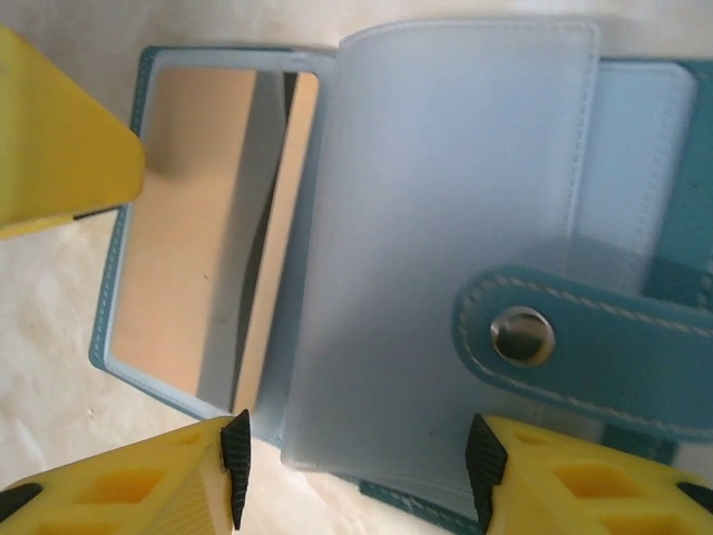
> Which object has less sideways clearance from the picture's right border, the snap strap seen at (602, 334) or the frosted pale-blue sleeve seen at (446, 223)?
The snap strap
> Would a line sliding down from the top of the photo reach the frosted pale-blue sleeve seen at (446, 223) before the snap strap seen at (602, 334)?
Yes
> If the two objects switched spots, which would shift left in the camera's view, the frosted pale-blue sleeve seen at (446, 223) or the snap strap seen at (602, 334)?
The snap strap
